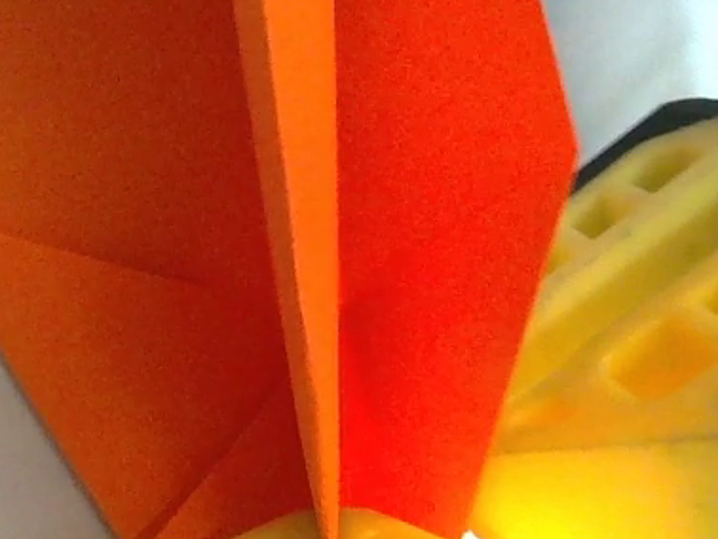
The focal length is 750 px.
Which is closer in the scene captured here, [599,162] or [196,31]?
[196,31]

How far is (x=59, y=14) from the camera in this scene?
71mm

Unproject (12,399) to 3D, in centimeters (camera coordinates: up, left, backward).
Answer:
(-1.4, 3.8, -7.9)

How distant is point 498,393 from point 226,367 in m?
0.03

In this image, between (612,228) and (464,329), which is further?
(612,228)

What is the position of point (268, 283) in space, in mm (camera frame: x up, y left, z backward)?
(-2, 10, -82)

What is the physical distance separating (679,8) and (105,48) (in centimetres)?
20.0

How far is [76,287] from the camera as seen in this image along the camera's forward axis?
7.6 cm

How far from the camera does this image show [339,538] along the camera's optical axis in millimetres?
80

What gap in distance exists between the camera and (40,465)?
0.271 feet

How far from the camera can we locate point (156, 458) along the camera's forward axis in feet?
0.27

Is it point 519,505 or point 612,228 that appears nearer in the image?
point 519,505

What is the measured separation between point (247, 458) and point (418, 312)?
0.089 ft

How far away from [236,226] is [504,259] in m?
0.03

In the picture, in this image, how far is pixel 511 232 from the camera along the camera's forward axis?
7.8cm

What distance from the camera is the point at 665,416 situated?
7.6cm

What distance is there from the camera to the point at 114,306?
78mm
